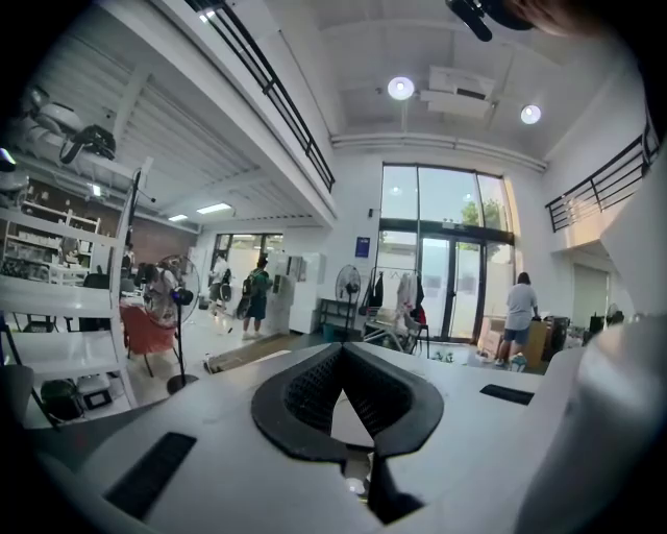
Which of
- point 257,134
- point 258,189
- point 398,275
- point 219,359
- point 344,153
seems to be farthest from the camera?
point 344,153

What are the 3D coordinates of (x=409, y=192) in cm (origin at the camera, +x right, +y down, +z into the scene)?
(180.1, -186.4, 356.8)

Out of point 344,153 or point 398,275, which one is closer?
point 398,275

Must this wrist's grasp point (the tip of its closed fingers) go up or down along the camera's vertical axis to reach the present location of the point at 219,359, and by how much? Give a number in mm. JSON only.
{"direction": "down", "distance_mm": 1310}

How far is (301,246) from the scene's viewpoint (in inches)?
152.87

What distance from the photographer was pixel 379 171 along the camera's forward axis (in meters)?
3.674

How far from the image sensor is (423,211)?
11.227ft

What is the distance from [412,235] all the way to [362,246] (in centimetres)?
121.9

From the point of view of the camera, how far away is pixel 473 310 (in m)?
2.924

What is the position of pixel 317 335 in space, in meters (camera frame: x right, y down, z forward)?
(-0.407, 1.405, 3.052)

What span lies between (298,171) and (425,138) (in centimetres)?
332.4

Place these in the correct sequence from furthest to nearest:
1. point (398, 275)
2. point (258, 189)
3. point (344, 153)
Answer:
point (344, 153) → point (398, 275) → point (258, 189)

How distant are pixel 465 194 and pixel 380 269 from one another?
303.2cm

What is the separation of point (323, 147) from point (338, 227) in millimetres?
2061

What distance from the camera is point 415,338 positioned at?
7.819 ft

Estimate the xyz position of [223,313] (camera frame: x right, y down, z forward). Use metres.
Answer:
(-3.102, 1.284, 3.677)

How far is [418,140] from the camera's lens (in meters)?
3.061

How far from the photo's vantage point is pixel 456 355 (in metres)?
2.470

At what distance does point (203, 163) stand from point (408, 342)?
15.360ft

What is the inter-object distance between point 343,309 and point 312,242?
5.791 ft

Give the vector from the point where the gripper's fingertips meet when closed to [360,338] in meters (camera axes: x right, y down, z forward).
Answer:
(0.456, 1.422, 2.940)

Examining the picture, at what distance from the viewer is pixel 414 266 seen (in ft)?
10.982

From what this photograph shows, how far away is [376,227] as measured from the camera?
3.516 meters

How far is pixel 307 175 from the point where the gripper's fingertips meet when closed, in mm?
2620

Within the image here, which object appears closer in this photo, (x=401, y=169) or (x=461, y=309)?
(x=461, y=309)

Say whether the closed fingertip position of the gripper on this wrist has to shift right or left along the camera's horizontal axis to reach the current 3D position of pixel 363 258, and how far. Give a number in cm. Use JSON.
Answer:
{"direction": "right", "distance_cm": 56.9}
